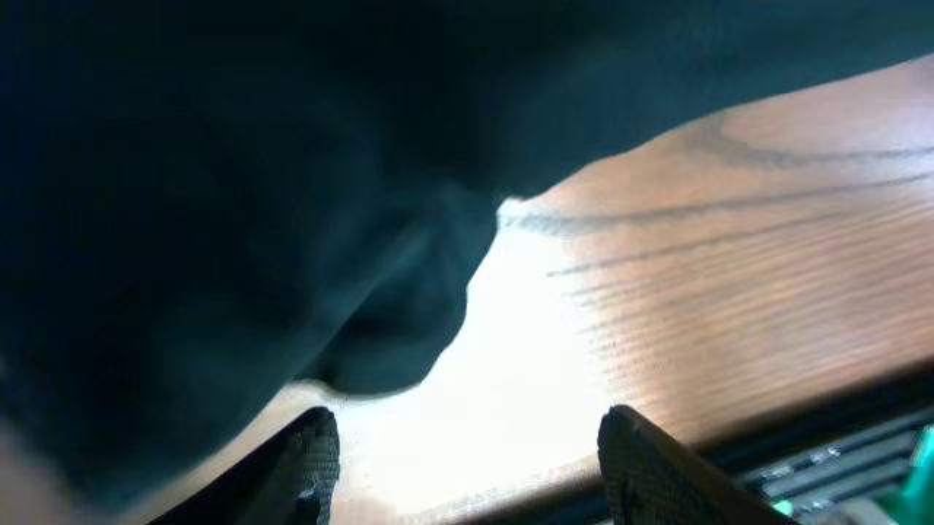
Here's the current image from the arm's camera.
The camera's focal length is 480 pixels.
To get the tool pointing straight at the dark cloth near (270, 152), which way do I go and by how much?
0.048m left / 0.045m up

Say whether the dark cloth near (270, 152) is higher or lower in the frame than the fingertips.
higher

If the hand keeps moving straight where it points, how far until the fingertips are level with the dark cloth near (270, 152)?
about 0.046m

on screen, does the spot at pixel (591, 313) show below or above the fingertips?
above

